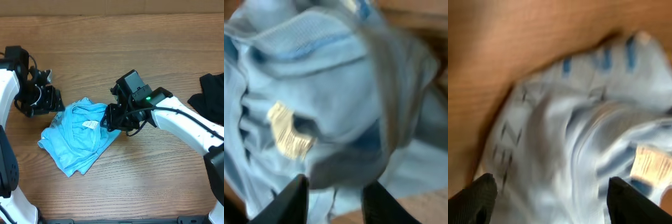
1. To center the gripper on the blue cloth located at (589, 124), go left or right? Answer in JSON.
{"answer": "right"}
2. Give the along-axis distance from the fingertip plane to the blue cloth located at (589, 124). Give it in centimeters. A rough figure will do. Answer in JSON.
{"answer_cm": 6}
